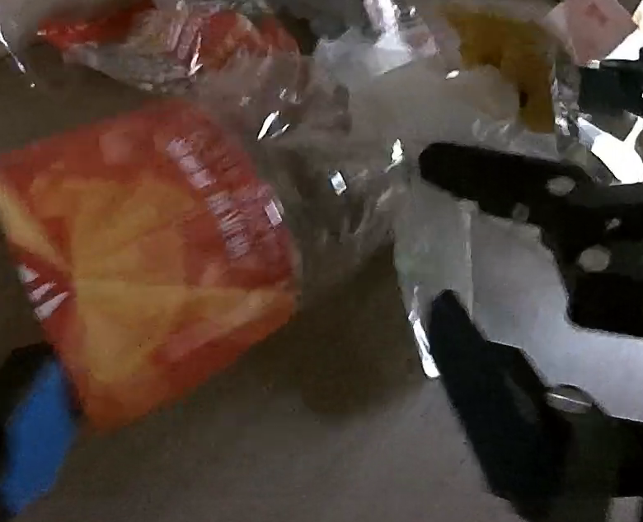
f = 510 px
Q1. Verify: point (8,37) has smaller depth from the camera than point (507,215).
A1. No

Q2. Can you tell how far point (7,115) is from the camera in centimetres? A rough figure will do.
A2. From the viewpoint of this photo, point (7,115) is 15 centimeters away.

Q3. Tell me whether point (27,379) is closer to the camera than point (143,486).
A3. Yes

